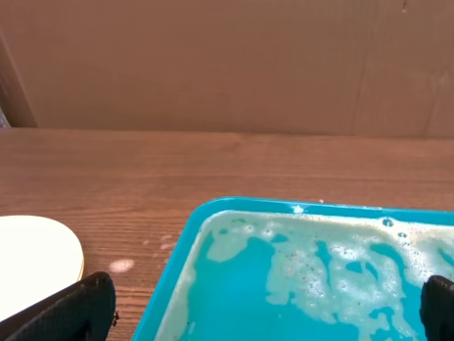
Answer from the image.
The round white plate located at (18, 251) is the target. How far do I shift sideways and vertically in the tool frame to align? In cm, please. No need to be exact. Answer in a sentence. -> It's 25 centimetres left and 14 centimetres down in the gripper's frame.
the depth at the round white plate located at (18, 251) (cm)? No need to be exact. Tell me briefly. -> About 32 centimetres from the camera.
